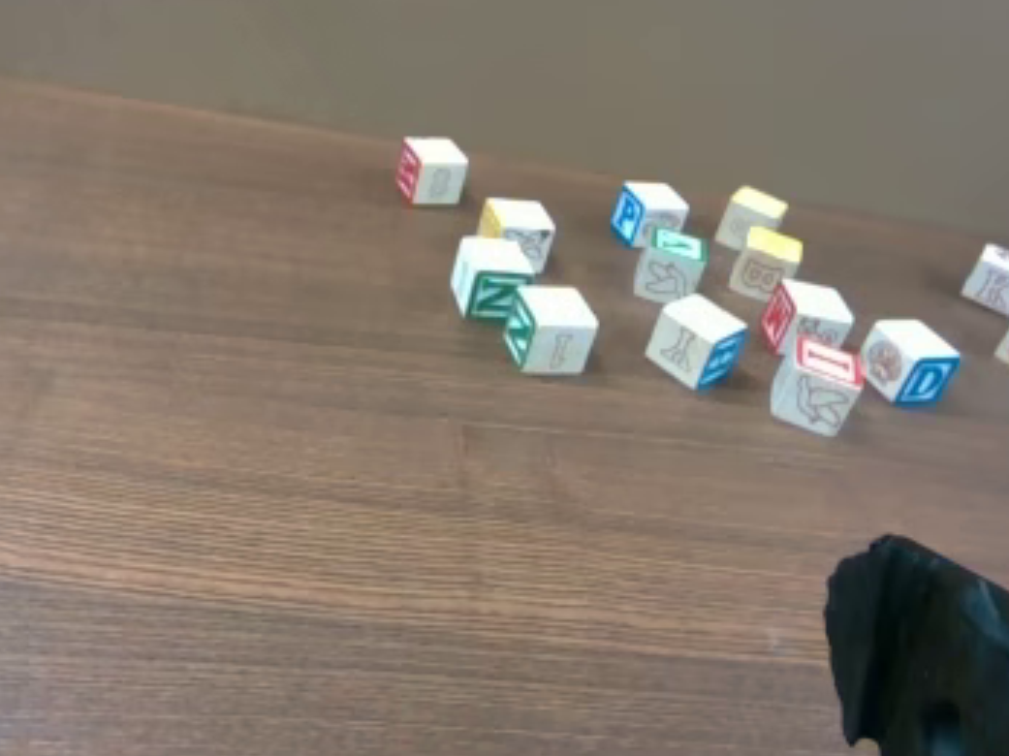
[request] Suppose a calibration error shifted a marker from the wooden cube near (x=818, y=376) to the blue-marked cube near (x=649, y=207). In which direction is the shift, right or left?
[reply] left
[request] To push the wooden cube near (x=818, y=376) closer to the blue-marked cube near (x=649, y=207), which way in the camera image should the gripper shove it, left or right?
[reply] left
